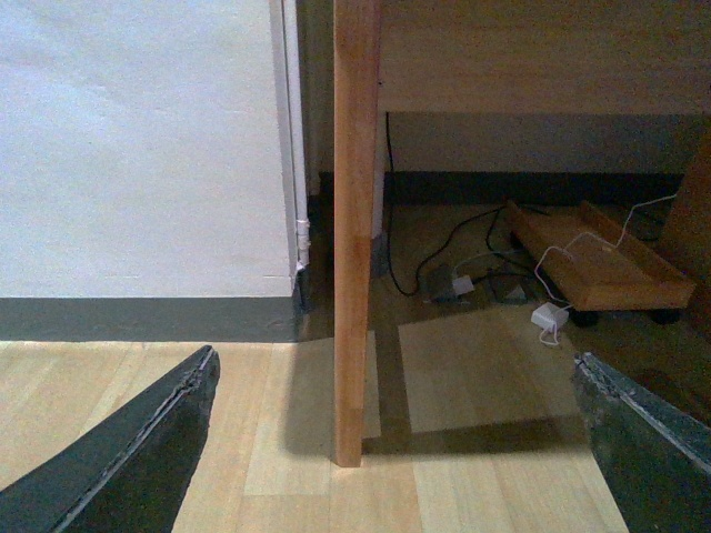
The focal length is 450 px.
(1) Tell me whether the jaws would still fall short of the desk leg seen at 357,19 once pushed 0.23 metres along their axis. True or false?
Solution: true
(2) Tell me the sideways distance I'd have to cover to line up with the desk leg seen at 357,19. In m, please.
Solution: The arm's lateral step to align the jaws with the desk leg seen at 357,19 is 0.007 metres to the left.
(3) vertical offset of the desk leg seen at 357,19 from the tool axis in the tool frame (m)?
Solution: According to the wrist camera, the desk leg seen at 357,19 sits relative to the claw's center line at 0.069 metres up.
